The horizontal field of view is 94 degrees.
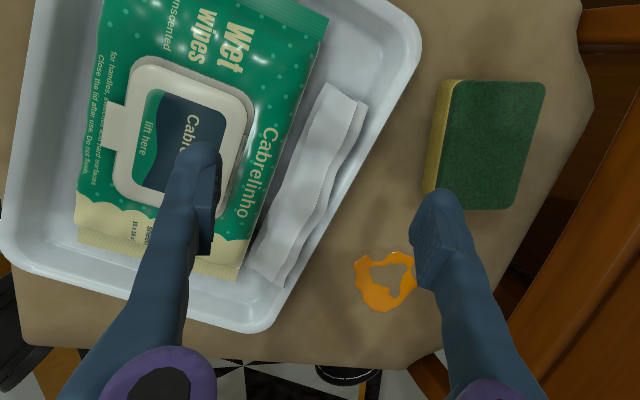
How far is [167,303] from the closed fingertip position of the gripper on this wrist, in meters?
0.082

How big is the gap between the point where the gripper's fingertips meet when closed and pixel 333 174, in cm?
9.3

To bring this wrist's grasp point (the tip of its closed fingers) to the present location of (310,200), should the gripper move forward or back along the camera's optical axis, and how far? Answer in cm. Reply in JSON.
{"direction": "forward", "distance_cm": 9.1}

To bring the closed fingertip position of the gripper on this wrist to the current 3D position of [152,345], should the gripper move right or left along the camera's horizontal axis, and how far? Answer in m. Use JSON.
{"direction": "left", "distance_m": 0.033}

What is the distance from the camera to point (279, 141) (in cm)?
20.2

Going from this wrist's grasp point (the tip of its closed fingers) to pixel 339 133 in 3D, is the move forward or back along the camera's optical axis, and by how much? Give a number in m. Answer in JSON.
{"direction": "forward", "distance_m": 0.076}

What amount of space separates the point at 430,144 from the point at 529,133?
0.067 meters

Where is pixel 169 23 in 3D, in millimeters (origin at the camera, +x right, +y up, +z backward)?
(-83, 98, -167)

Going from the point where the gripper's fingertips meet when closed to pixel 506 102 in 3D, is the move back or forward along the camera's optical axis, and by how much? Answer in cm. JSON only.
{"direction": "forward", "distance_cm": 7.1}

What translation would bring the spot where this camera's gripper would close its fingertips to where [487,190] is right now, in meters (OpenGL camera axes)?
(0.127, 0.005, -0.096)

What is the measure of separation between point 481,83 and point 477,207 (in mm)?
92

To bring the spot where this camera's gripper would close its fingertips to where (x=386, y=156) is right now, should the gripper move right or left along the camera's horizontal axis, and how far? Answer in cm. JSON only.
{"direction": "right", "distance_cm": 5.3}

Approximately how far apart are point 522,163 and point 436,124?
7.0cm

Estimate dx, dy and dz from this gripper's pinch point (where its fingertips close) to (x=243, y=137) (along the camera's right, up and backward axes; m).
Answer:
(-0.050, 0.037, -0.056)

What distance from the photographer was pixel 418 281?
0.380ft

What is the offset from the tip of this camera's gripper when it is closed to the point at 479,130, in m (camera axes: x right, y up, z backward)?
(0.111, 0.046, -0.077)

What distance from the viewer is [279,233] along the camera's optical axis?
0.817 feet

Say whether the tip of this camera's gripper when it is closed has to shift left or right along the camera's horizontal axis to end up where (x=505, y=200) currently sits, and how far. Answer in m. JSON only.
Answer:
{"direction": "right", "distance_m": 0.144}

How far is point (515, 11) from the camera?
21.6 cm

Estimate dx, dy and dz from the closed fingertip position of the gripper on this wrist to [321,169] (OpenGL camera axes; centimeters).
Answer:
(0.0, 2.0, -9.0)
